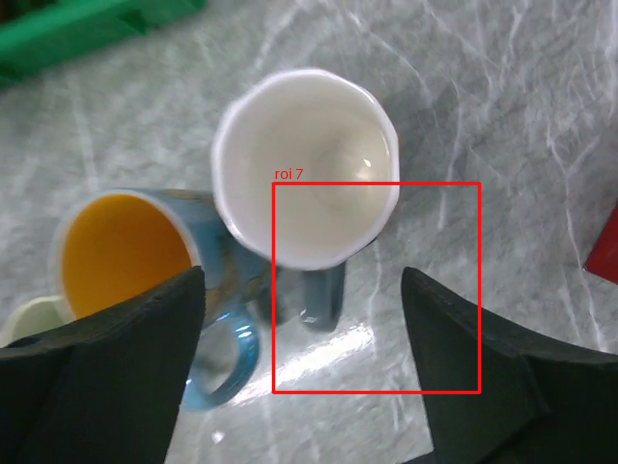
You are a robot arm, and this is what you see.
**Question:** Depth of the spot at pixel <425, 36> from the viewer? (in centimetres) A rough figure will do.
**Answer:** 25

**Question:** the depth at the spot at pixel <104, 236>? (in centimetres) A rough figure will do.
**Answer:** 21

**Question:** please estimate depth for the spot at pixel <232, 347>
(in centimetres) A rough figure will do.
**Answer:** 30

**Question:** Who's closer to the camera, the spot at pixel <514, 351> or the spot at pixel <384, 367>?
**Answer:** spot at pixel <514, 351>

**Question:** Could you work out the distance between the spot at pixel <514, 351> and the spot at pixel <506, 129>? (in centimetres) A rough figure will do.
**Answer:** 21

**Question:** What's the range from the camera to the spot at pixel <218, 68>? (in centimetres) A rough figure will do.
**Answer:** 28

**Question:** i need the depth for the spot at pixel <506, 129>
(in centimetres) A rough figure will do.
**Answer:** 24

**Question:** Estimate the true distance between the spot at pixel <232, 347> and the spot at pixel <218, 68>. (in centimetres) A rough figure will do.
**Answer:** 21

